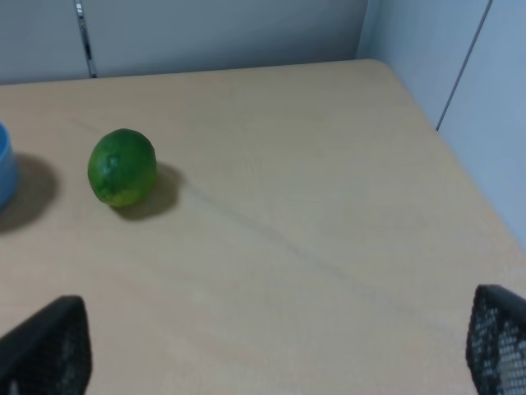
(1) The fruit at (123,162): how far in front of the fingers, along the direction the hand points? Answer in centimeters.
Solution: 34.8
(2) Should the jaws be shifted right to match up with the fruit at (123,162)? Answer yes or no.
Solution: No
